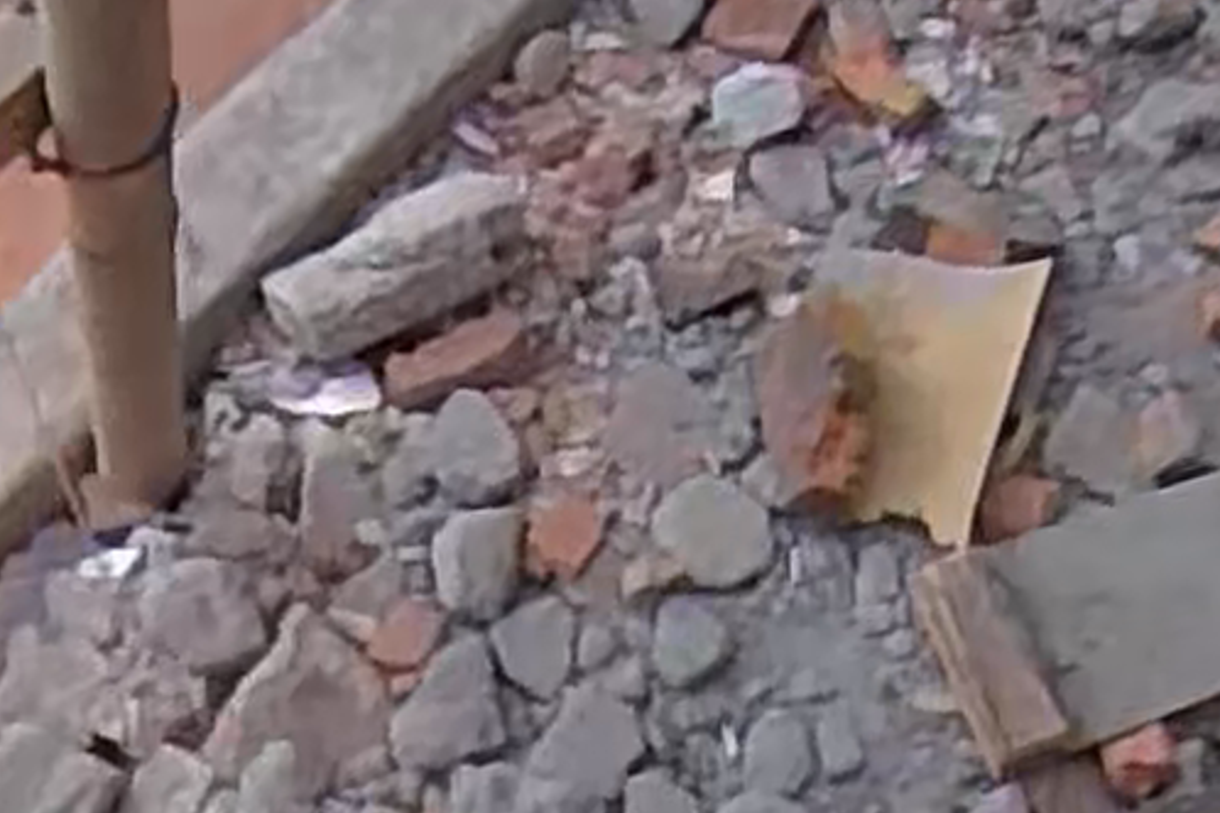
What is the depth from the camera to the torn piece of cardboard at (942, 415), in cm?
143.8
